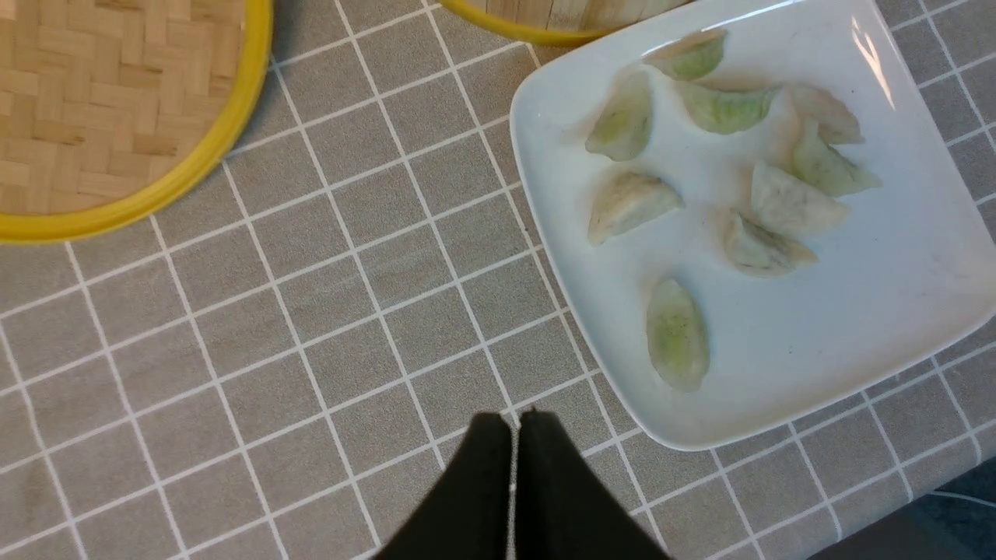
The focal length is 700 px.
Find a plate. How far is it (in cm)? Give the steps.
Pixel: (855, 311)
Endpoints: (564, 292), (932, 118)
Apparent size = √((932 - 564)² + (292 - 118)²) = 407 px
Real size ≈ 23.8 cm
Distance from the camera = focal length × real size / apparent size = 700 × 23.8 / 407 = 40.9 cm
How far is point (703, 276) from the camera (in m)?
0.40
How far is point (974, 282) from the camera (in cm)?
40.3
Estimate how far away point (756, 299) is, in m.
0.40
